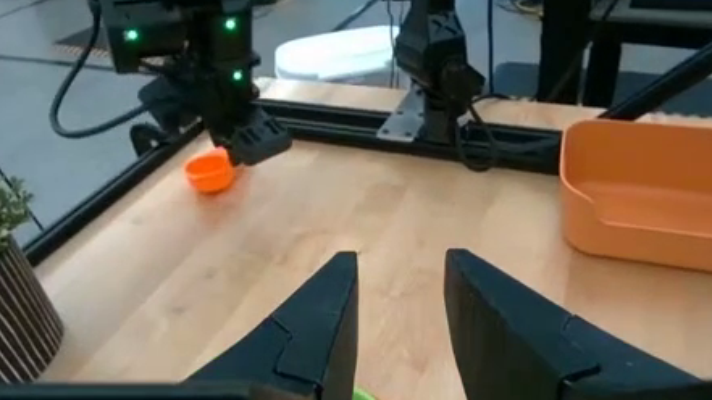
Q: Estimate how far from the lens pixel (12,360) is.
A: Roughly 42.4 cm.
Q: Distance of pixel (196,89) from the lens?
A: 48.4 cm, roughly.
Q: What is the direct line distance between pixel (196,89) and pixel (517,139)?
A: Estimated: 39.8 cm.
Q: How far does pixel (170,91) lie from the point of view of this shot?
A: The depth is 48.8 cm.
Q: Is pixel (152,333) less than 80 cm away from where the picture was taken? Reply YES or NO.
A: YES.
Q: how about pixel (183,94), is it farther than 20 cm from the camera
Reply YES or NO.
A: YES.
